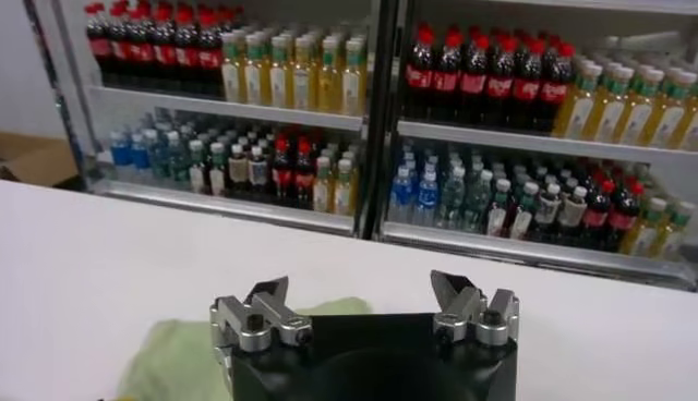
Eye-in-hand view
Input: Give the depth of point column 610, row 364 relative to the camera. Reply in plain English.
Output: It's roughly 28.0 cm from the lens.
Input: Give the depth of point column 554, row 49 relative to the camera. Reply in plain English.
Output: It's roughly 95.5 cm from the lens.
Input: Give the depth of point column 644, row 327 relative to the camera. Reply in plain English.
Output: It's roughly 31.5 cm from the lens.
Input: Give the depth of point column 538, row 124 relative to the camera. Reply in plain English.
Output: It's roughly 101.4 cm from the lens.
